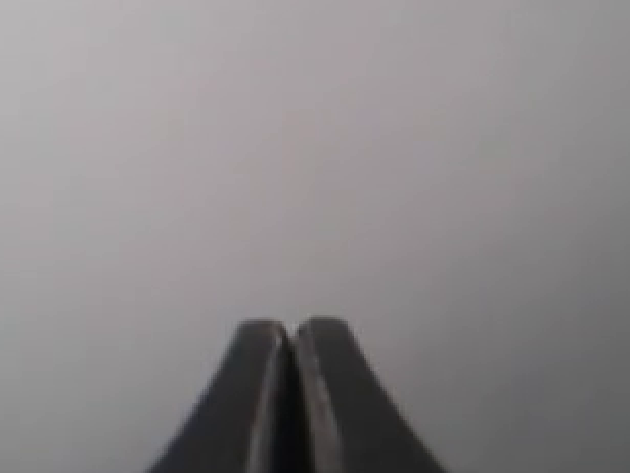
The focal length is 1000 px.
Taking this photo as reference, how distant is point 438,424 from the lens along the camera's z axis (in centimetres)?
102.4

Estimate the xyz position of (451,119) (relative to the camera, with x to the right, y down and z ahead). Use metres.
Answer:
(0.126, -0.108, 0.929)

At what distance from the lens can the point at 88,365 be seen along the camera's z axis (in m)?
0.873

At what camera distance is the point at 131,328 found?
2.877 feet

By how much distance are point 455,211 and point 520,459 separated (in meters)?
0.283

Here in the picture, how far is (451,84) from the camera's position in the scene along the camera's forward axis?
0.918 meters

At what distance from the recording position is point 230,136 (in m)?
0.852

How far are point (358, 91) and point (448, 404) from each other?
33.5 centimetres

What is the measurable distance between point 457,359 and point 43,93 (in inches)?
18.89

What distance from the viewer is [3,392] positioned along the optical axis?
0.852 metres

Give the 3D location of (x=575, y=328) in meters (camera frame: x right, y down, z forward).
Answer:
(0.264, 0.092, 1.052)

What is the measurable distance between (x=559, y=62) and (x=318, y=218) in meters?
0.278

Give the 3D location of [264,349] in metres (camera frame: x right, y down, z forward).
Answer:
(-0.005, 0.012, 0.110)

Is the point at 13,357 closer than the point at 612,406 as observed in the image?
Yes

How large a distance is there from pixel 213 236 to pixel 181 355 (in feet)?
0.364

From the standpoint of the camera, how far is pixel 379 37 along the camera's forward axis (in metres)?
0.875

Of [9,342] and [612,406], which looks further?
[612,406]

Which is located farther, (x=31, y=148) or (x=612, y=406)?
(x=612, y=406)

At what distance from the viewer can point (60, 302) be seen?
2.774ft

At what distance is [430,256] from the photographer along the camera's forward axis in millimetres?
966

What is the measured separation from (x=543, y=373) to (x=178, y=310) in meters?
0.394
